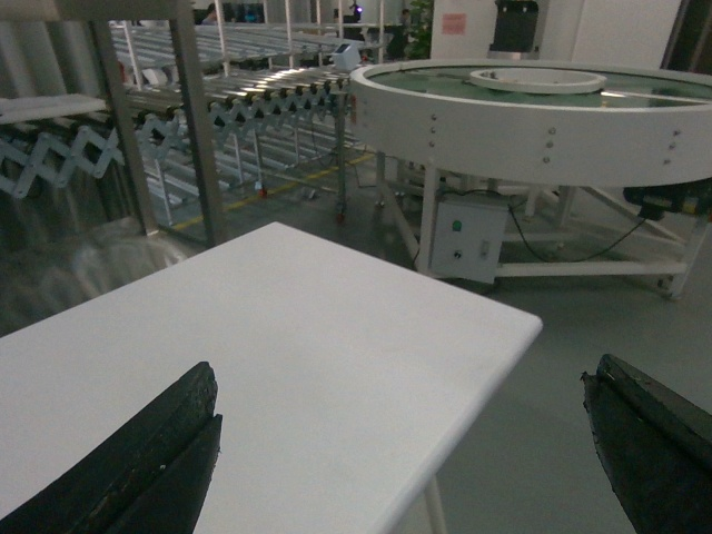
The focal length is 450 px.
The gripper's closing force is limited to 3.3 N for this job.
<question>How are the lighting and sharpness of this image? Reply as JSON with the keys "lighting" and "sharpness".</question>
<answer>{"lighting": "dim indoor light", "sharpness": "slightly soft"}</answer>
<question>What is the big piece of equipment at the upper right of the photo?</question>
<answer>A round white table with a green top</answer>
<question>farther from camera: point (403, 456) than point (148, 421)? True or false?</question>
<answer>True</answer>
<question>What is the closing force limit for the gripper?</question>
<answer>3.3 N</answer>
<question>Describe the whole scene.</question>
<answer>This looks like an industrial workspace with a grey floor. An empty white tabletop fills much of the foreground, with a dark gripper finger on each side. Behind it are metal racks, an expandable roller conveyor and a large round machine with a green top.</answer>
